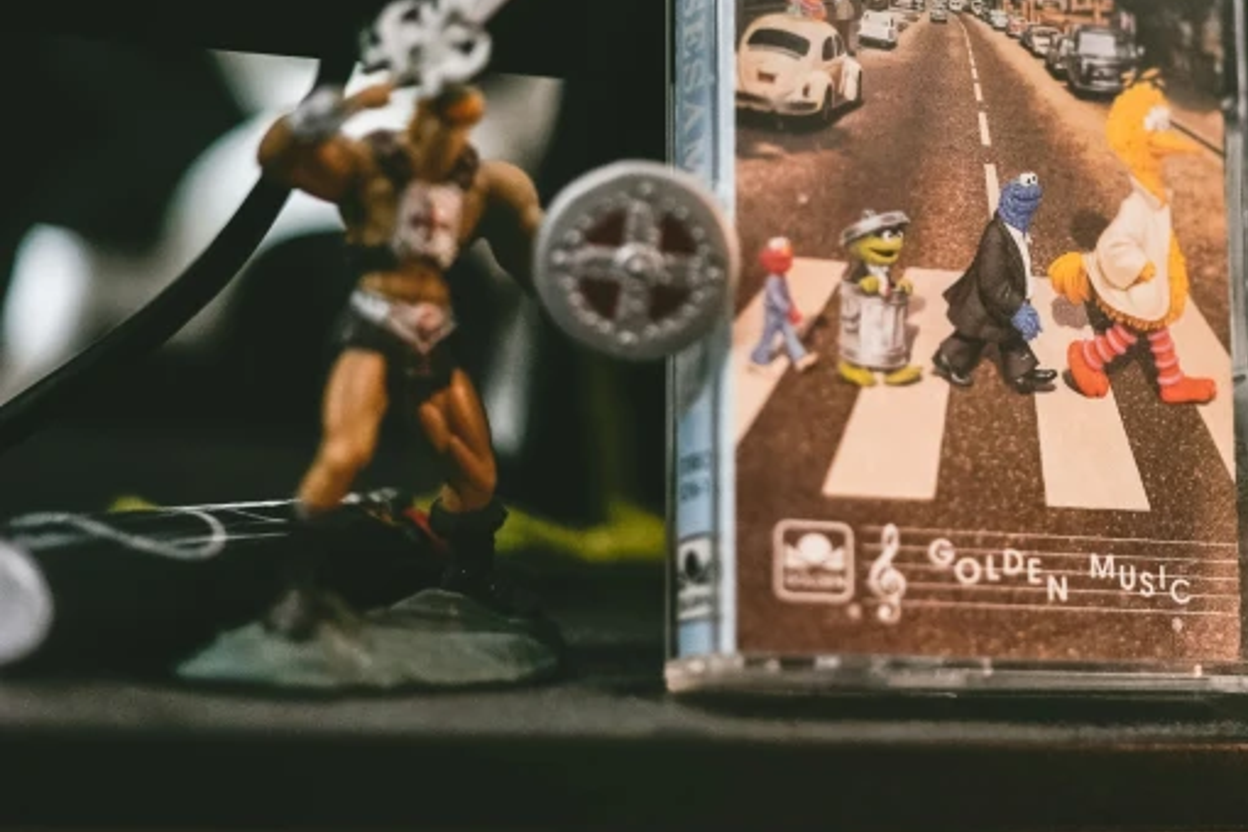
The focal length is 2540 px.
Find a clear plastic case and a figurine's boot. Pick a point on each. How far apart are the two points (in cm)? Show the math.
Clear plastic case: pixel (962, 236), depth: about 29.9 cm
Figurine's boot: pixel (299, 583), depth: about 28.3 cm
Gap in the image plane: about 8.3 cm
Depth gap = 29.9 - 28.3 = 1.6 cm
Straight-line distance = sqrt(gap in the image plane^2 + depth gap^2) = sqrt(8.3^2 + 1.6^2) = 8.5 cm
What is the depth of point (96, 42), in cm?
31.6
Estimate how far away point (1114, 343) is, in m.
0.30
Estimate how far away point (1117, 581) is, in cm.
29.4
